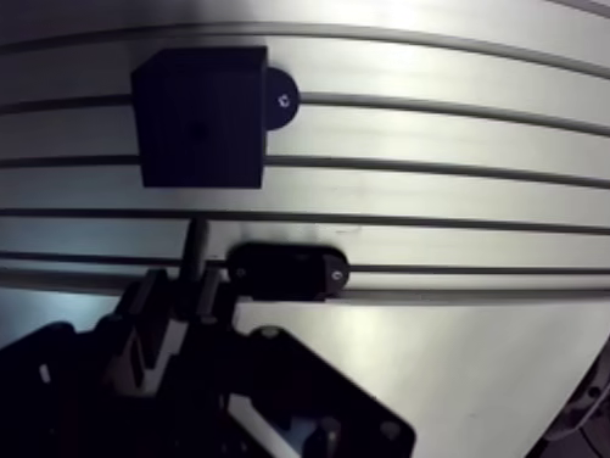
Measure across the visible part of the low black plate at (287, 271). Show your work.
Actual size ≈ 5.0 cm
Edges: (287, 243), (287, 300)
Size in the image = 300 - 243 = 57 px
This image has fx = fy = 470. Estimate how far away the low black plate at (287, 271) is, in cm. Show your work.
Distance = focal length * actual size / size in the image = 470 * 5.0 / 57 = 41.2 cm
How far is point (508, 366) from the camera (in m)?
0.46
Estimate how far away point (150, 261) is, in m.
0.41
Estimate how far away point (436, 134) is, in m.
0.33
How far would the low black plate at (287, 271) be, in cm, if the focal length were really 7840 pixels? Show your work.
Distance = focal length * actual size / size in the image = 7840 * 5.0 / 57 = 687.7 cm
